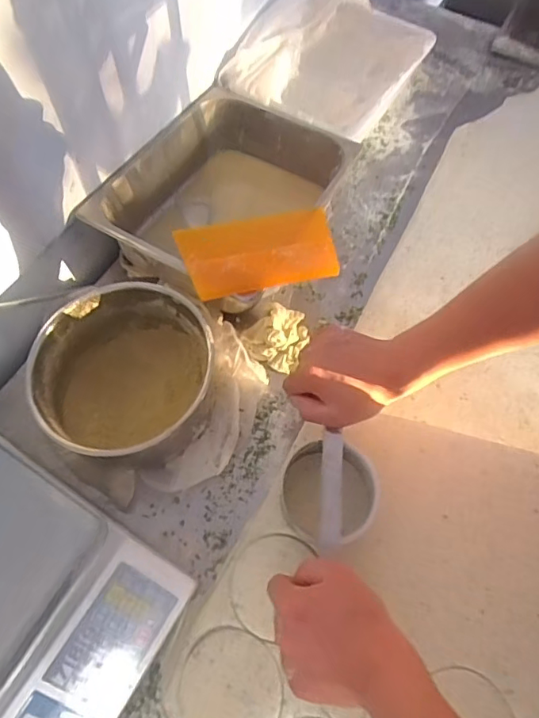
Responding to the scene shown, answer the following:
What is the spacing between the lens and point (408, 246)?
0.750 meters

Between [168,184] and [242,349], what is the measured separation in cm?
30.6

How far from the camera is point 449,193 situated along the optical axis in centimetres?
79.8

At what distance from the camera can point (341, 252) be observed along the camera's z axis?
765 millimetres

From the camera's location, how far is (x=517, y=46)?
0.977 meters

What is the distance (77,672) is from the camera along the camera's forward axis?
523 millimetres

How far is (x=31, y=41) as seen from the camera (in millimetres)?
479

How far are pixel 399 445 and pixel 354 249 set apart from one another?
0.302m

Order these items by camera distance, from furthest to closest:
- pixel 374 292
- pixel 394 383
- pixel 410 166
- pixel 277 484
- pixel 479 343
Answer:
pixel 410 166 > pixel 374 292 > pixel 277 484 > pixel 394 383 > pixel 479 343

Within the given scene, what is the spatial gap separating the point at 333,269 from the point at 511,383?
0.279m

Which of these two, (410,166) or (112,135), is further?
(410,166)

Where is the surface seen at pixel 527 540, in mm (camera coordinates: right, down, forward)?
(284, 196, 600)

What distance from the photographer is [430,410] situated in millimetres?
656

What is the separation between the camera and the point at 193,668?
55.1cm

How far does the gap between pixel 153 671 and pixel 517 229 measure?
0.731 m

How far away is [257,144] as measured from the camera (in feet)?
2.617

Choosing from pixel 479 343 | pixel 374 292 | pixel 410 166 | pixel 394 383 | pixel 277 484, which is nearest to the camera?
pixel 479 343

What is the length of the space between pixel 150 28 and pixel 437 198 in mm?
476

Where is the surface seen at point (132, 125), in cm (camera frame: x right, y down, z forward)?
(-18.5, -31.7, 67.2)

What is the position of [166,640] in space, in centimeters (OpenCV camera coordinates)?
(-10.4, 28.0, 55.9)

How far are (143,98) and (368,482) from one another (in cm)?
56.8

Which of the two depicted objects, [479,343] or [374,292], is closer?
[479,343]
